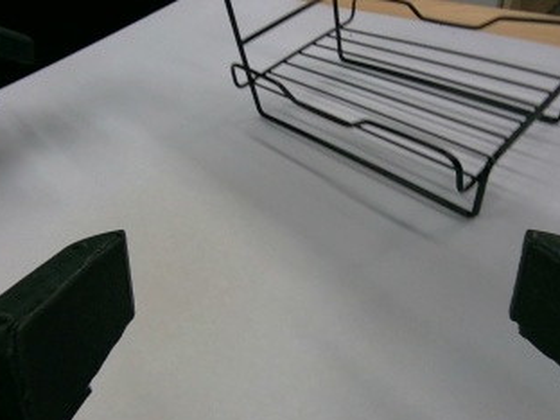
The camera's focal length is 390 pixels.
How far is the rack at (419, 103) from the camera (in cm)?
33.2
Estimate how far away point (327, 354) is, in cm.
19.0
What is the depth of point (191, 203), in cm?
28.4
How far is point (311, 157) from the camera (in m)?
0.291
